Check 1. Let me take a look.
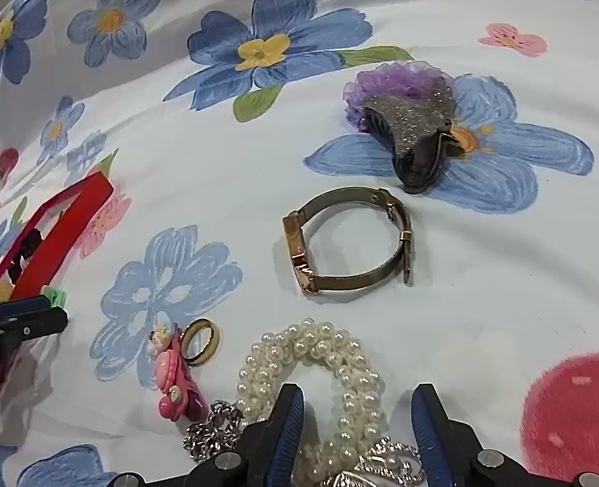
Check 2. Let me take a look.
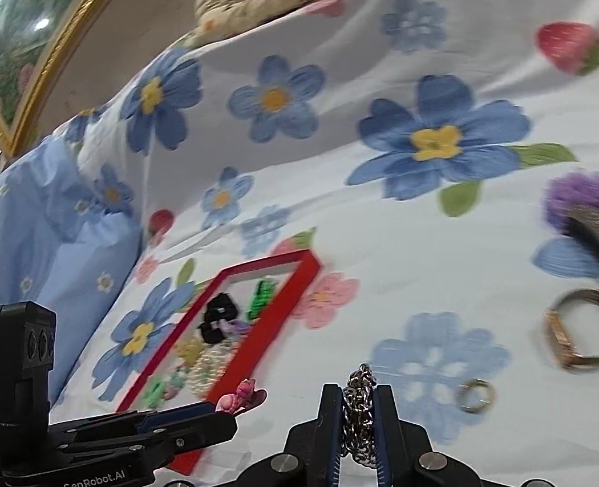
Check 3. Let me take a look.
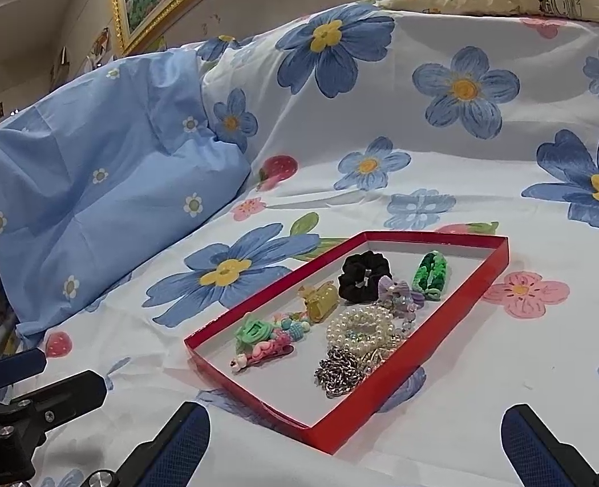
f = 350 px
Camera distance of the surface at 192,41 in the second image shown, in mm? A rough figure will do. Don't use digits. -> Six hundred thirty-three millimetres.
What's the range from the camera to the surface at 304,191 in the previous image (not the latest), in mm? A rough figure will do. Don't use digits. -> Five hundred ninety-two millimetres.
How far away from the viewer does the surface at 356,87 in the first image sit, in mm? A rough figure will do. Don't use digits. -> Two hundred fifty-six millimetres.
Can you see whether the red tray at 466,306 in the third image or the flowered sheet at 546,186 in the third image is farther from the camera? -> The flowered sheet.
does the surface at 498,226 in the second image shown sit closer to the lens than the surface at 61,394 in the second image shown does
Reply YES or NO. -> YES.
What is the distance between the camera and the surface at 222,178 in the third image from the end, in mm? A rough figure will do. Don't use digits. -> Two hundred fifty-four millimetres.
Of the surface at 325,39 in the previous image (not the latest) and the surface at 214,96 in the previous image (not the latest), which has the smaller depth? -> The surface at 325,39 in the previous image (not the latest).
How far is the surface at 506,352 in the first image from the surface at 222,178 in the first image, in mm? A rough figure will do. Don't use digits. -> Two hundred sixteen millimetres.
